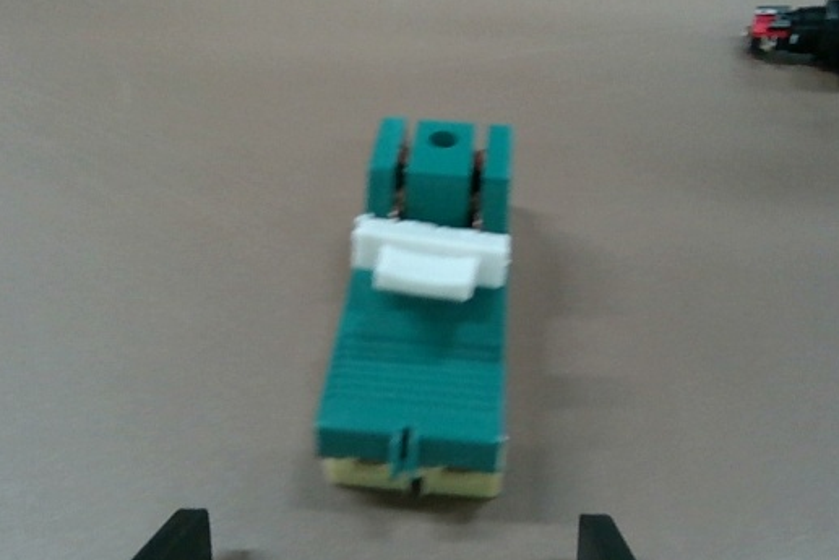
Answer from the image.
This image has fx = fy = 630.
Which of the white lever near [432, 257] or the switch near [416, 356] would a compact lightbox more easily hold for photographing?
the white lever
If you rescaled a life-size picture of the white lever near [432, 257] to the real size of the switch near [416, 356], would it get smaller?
no
